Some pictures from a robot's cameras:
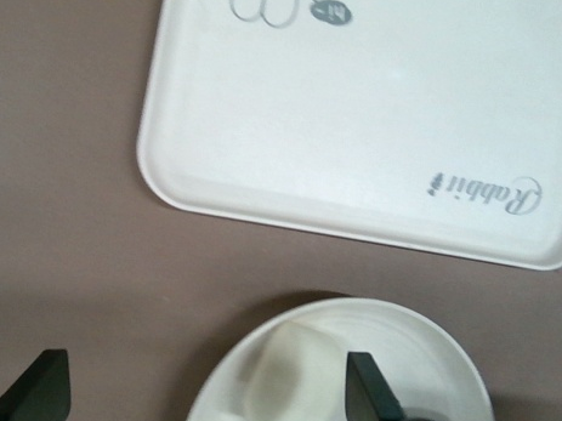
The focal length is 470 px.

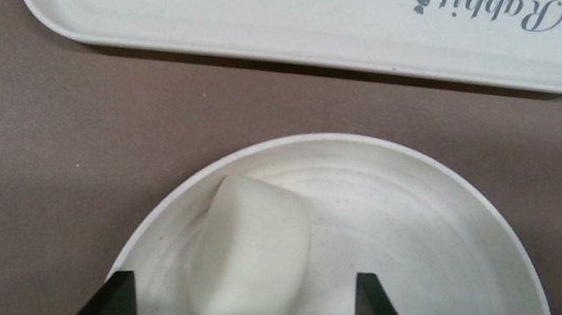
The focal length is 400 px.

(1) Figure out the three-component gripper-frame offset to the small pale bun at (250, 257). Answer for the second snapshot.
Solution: right by 0.3 cm, then up by 2.6 cm, then back by 2.3 cm
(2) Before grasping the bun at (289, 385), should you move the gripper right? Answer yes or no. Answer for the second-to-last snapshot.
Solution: yes
